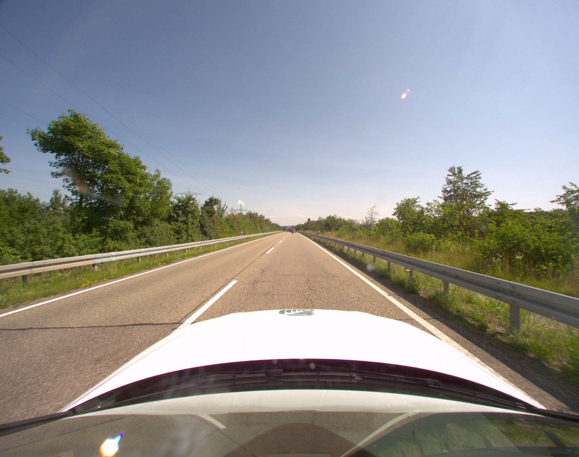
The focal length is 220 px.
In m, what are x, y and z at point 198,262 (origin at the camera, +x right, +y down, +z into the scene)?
(-4.64, 1.68, 10.54)

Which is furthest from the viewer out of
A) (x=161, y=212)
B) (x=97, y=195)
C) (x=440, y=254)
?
(x=161, y=212)

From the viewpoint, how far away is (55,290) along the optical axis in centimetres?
550

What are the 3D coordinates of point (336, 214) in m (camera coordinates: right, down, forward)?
(10.94, -3.11, 55.74)

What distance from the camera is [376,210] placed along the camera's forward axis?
40.0m

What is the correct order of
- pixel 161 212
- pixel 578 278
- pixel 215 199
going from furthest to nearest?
pixel 215 199
pixel 161 212
pixel 578 278

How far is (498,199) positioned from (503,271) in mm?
13218

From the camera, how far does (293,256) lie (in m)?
12.0

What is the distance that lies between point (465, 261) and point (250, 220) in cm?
4804

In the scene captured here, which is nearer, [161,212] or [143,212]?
[143,212]

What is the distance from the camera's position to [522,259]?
271 inches

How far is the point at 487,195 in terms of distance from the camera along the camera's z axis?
658 inches

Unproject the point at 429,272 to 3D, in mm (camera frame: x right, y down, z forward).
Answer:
(2977, 984, 4758)

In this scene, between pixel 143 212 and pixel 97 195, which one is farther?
pixel 143 212

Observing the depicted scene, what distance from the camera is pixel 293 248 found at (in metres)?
16.5

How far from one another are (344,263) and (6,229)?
1395 centimetres

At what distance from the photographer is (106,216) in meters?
12.5

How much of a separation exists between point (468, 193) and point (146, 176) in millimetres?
23972

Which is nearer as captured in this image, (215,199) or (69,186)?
(69,186)

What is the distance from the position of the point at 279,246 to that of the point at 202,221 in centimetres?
970

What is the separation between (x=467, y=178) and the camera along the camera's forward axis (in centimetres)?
1843

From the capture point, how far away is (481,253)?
845 centimetres

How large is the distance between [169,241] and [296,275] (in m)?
13.6
